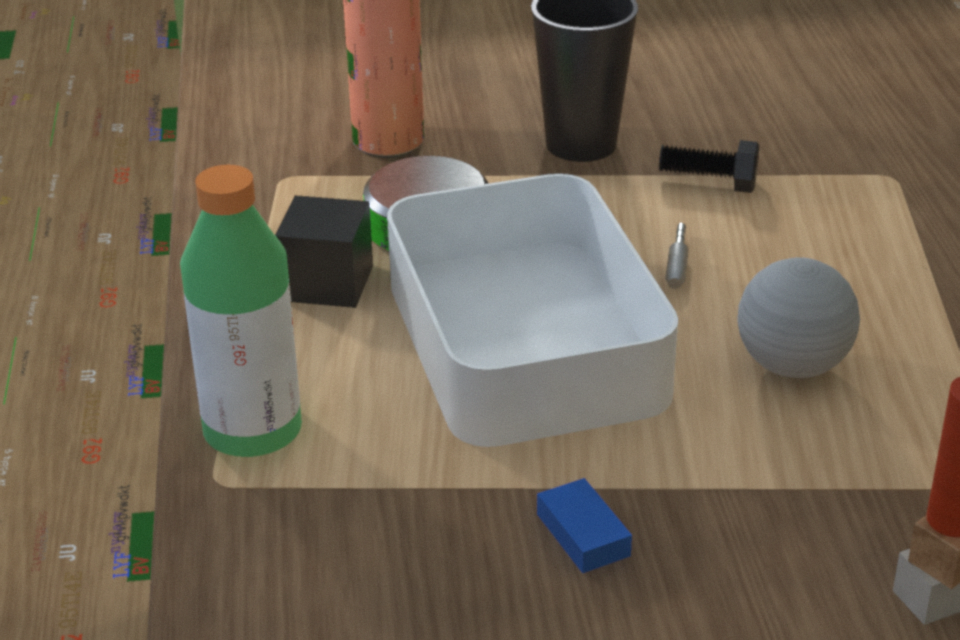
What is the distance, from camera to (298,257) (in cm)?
107.1

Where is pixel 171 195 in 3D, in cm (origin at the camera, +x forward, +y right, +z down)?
(258.0, -46.6, -18.8)

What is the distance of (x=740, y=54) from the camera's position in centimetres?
137.3

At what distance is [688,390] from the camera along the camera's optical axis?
1.01 metres

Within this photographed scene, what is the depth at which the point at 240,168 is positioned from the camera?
90.3 cm

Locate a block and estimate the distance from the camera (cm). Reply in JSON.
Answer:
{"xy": [327, 249], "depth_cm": 106.4}

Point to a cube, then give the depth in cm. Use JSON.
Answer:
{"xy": [935, 554], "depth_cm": 83.5}

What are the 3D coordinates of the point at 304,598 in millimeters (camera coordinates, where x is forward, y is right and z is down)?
(875, -90, 143)

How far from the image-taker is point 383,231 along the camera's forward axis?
112.5 cm

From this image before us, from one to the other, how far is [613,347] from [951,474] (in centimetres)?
21.7

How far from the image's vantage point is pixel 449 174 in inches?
45.37

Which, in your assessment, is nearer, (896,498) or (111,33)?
(896,498)

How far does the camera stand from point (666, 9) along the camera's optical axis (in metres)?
1.44

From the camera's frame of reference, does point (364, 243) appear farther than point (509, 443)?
Yes

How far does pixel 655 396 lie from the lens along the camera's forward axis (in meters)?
0.98

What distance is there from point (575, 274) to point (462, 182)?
0.10 meters

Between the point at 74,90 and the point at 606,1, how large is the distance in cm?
182.1

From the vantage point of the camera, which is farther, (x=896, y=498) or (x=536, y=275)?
(x=536, y=275)

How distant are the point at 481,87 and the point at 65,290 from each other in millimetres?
1200
